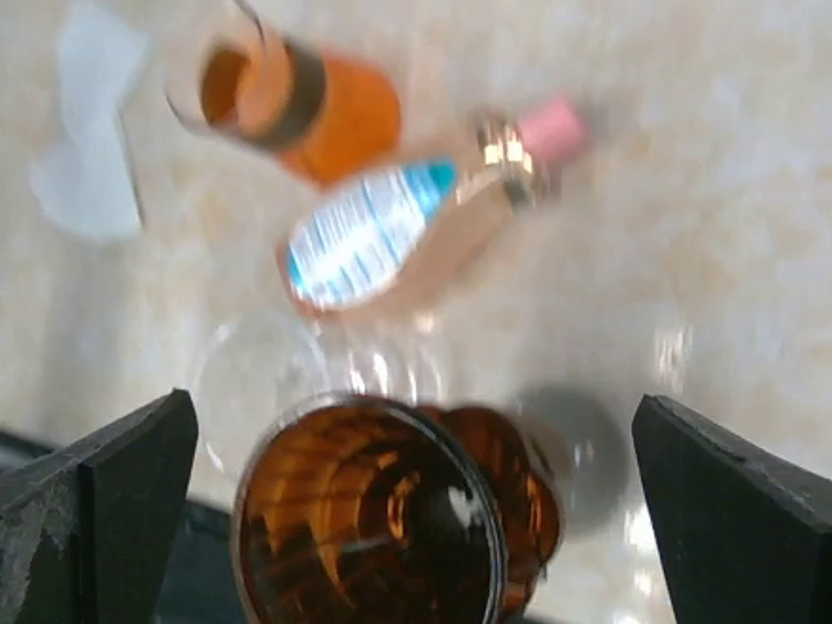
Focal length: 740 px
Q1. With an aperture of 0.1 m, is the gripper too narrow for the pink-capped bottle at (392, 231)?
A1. no

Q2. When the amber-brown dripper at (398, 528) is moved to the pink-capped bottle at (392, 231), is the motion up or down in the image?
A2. up

